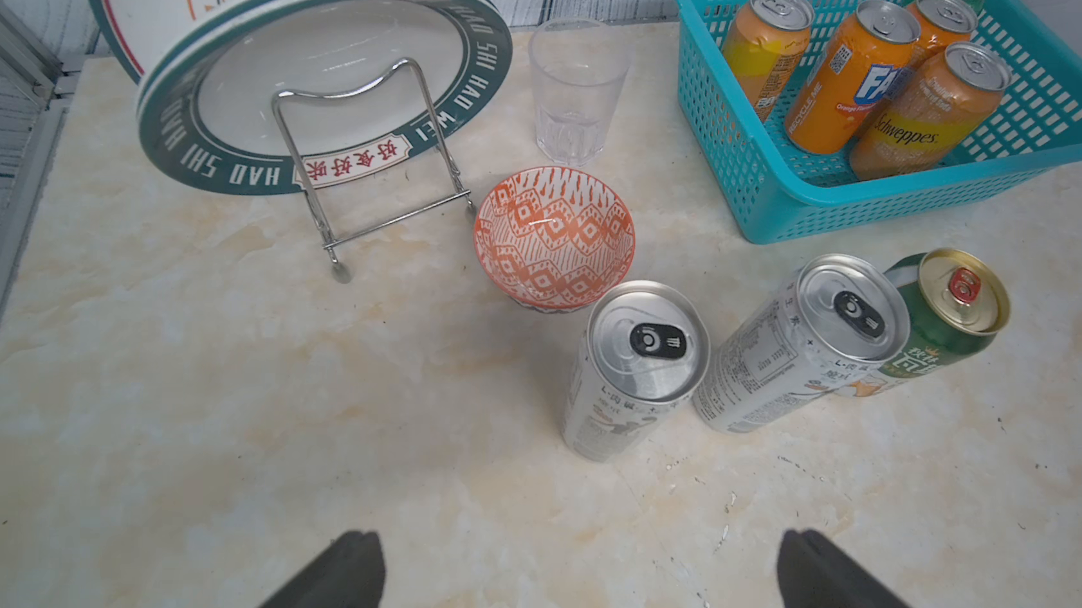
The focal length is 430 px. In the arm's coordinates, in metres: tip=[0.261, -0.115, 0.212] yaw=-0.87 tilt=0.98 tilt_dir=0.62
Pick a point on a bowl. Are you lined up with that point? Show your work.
Bowl: pixel (555, 225)
Where the gripper would land if lowered straight down: (532, 549)
Offset right in the image ≈ 0.011 m
Offset up in the image ≈ 0.218 m
Image right, in the arm's axes = (cos(yaw), sin(yaw)) = (cos(-0.87), sin(-0.87)) = (0.645, -0.764)
Image up, in the arm's axes = (-sin(yaw), cos(yaw)) = (0.764, 0.645)
Move = offset right × image right + offset up × image up = 0.011 × (0.645, -0.764) + 0.218 × (0.764, 0.645) = (0.174, 0.132) m
Goal = tip + move = (0.261, -0.115) + (0.174, 0.132) = (0.435, 0.017) m
Distance to move = √(0.174² + 0.132²) = 0.218 m
Lined up (within 0.02 m)? 0.218 ≥ 0.02, so no
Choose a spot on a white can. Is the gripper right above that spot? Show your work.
White can: pixel (830, 330)
Where the gripper would land if lowered straight down: (532, 549)
Offset right in the image ≈ 0.126 m
Offset up in the image ≈ 0.080 m
Image right, in the arm's axes = (cos(yaw), sin(yaw)) = (cos(-0.87), sin(-0.87)) = (0.645, -0.764)
Image up, in the arm's axes = (-sin(yaw), cos(yaw)) = (0.764, 0.645)
Move = offset right × image right + offset up × image up = 0.126 × (0.645, -0.764) + 0.080 × (0.764, 0.645) = (0.142, -0.045) m
Goal = tip + move = (0.261, -0.115) + (0.142, -0.045) = (0.403, -0.160) m
Distance to move = √(0.142² + (-0.045)²) = 0.149 m
Lined up (within 0.02 m)? 0.149 ≥ 0.02, so no
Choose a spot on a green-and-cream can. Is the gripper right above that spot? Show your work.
Green-and-cream can: pixel (949, 286)
Where the gripper would land if lowered straight down: (532, 549)
Offset right in the image ≈ 0.232 m
Offset up in the image ≈ 0.123 m
Image right, in the arm's axes = (cos(yaw), sin(yaw)) = (cos(-0.87), sin(-0.87)) = (0.645, -0.764)
Image up, in the arm's axes = (-sin(yaw), cos(yaw)) = (0.764, 0.645)
Move = offset right × image right + offset up × image up = 0.232 × (0.645, -0.764) + 0.123 × (0.764, 0.645) = (0.244, -0.098) m
Goal = tip + move = (0.261, -0.115) + (0.244, -0.098) = (0.505, -0.213) m
Distance to move = √(0.244² + (-0.098)²) = 0.263 m
Lined up (within 0.02 m)? 0.263 ≥ 0.02, so no
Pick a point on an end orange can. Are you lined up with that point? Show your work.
End orange can: pixel (868, 51)
Where the gripper would land if lowered straight down: (532, 549)
Offset right in the image ≈ 0.254 m
Offset up in the image ≈ 0.327 m
Image right, in the arm's axes = (cos(yaw), sin(yaw)) = (cos(-0.87), sin(-0.87)) = (0.645, -0.764)
Image up, in the arm's axes = (-sin(yaw), cos(yaw)) = (0.764, 0.645)
Move = offset right × image right + offset up × image up = 0.254 × (0.645, -0.764) + 0.327 × (0.764, 0.645) = (0.414, 0.017) m
Goal = tip + move = (0.261, -0.115) + (0.414, 0.017) = (0.675, -0.098) m
Distance to move = √(0.414² + 0.017²) = 0.414 m
Lined up (within 0.02 m)? 0.414 ≥ 0.02, so no
